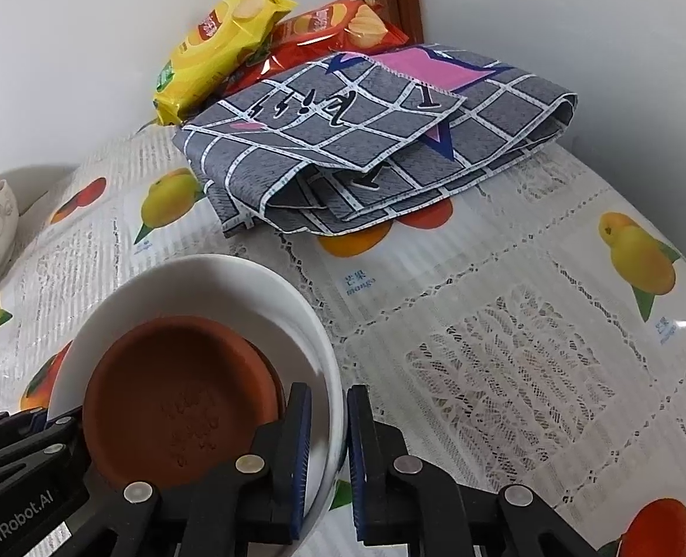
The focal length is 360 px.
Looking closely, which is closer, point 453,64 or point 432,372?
point 432,372

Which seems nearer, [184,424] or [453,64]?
[184,424]

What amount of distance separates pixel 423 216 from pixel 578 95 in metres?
0.288

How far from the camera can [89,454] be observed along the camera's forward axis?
93 millimetres

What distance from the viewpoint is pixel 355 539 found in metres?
0.117

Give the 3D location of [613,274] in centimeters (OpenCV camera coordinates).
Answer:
(15.0, -0.5, 15.9)

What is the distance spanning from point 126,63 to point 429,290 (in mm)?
470

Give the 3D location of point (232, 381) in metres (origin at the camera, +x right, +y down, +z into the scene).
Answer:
(-0.039, 0.037, 0.122)

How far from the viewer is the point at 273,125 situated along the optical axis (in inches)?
9.57

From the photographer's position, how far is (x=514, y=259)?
0.180 m

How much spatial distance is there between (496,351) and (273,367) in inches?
3.93

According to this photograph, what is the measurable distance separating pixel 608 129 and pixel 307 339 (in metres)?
0.390

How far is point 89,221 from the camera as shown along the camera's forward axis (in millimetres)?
286

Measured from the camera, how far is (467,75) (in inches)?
9.74

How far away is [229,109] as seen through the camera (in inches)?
10.28

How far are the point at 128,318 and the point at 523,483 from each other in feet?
0.592

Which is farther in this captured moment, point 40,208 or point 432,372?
point 40,208

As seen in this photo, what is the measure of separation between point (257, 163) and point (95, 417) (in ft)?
0.446

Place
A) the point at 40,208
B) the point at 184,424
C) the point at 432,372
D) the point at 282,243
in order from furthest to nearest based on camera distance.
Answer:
the point at 40,208, the point at 282,243, the point at 432,372, the point at 184,424

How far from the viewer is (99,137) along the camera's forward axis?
15.49 inches

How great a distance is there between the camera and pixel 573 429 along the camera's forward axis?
0.124m

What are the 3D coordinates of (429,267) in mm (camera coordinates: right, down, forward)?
(45, -6, 187)

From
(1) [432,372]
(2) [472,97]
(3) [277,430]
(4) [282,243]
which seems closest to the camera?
(3) [277,430]
